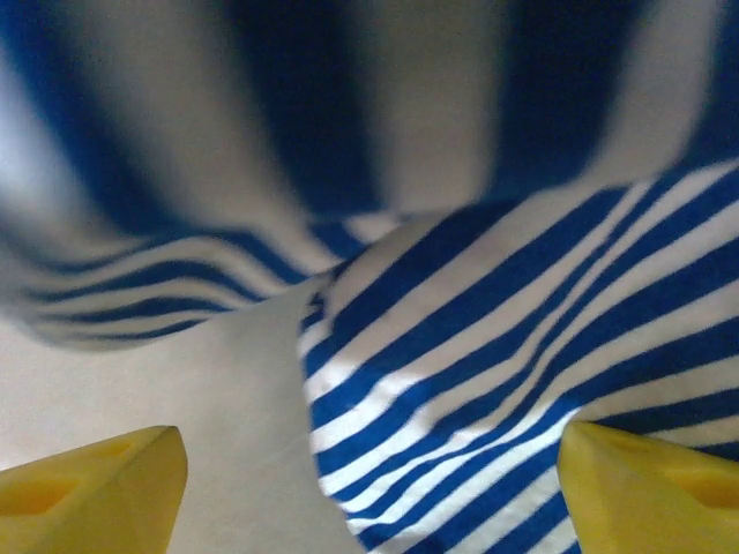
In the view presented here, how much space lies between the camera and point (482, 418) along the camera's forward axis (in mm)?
96

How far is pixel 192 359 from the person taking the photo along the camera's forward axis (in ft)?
0.401

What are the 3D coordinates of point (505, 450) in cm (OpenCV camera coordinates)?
(3.1, 3.7, 9.8)

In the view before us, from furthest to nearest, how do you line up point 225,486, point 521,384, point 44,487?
point 225,486, point 521,384, point 44,487

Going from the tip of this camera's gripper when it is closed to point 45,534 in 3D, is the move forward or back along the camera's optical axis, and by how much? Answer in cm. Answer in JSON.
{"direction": "back", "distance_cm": 3.6}

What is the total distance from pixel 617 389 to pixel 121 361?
0.386 feet

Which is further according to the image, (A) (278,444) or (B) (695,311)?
(A) (278,444)

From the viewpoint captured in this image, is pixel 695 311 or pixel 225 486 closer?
pixel 695 311

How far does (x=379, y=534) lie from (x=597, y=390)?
0.065 m

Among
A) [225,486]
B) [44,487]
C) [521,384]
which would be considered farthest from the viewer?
[225,486]

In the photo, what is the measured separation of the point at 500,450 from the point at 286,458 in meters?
0.055

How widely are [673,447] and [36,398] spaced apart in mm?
143

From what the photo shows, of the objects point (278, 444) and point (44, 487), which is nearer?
point (44, 487)

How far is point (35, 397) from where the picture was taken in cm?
11.6

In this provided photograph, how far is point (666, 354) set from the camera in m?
0.080

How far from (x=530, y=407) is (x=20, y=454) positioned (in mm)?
123

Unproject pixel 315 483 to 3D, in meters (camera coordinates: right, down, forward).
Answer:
(-0.013, 0.054, 0.119)

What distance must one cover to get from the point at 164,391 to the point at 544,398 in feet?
0.308

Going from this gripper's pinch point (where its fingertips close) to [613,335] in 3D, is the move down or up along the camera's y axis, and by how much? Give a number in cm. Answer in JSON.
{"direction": "up", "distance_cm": 2.5}

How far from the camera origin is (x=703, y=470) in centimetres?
6.9

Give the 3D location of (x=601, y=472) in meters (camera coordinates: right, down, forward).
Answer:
(0.041, 0.033, 0.077)

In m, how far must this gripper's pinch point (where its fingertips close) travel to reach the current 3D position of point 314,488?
0.036

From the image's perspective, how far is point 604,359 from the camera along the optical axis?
0.085 m

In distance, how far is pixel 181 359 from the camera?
122 mm

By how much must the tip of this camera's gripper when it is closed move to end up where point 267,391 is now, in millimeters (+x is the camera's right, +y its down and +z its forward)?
(-28, -4, 30)

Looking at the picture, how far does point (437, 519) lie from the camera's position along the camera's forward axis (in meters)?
0.108

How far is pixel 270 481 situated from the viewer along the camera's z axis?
11.8 cm
